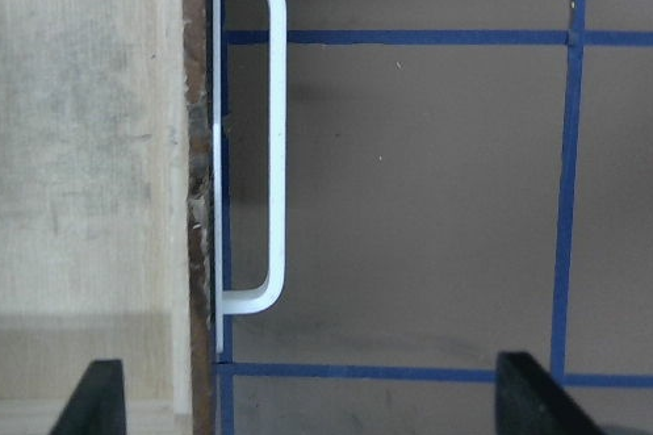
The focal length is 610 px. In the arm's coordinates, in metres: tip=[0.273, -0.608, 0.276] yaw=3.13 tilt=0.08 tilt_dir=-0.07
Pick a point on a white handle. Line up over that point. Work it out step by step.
White handle: at (247, 301)
Spot straight below the gripper: (307, 192)
Offset right in the picture ≈ -0.030 m
Offset up in the picture ≈ -0.031 m
Picture right, in the arm's axes = (cos(yaw), sin(yaw)) = (cos(3.13), sin(3.13)) = (-1.000, 0.012)
Picture up, in the arm's axes = (-sin(yaw), cos(yaw)) = (-0.012, -1.000)
Move = offset right × picture right + offset up × picture up = -0.030 × (-1.000, 0.012) + (-0.031) × (-0.012, -1.000) = (0.030, 0.031) m
New position = tip + move = (0.273, -0.608) + (0.030, 0.031) = (0.303, -0.577) m
Distance to move = √(0.030² + 0.031²) = 0.043 m
Lined up to begin with (within 0.02 m)? 0.043 ≥ 0.02, so no
